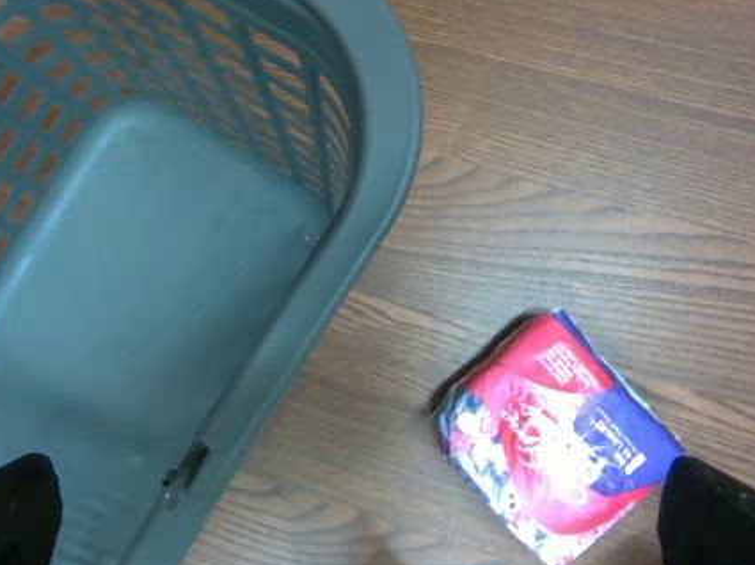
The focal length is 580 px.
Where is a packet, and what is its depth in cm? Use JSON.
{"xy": [558, 445], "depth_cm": 37.6}
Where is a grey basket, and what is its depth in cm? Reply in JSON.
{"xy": [102, 141], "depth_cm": 45.7}
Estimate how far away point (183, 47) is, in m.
0.300
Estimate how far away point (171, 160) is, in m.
0.455
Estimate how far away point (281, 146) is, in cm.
37.4
